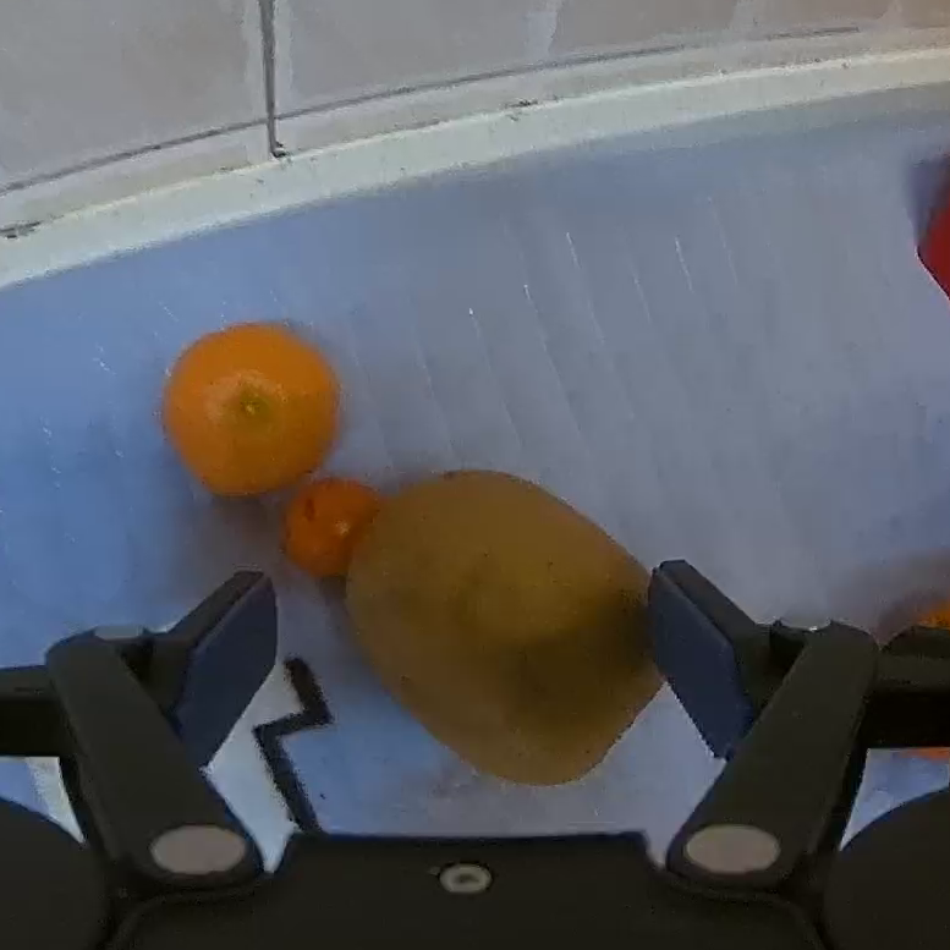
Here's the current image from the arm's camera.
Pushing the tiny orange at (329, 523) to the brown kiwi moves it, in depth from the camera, closer
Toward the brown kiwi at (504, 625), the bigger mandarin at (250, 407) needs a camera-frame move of 5.1 cm to the right, 2.9 cm down and 6.2 cm back.
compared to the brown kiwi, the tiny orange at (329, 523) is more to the left in this shot.
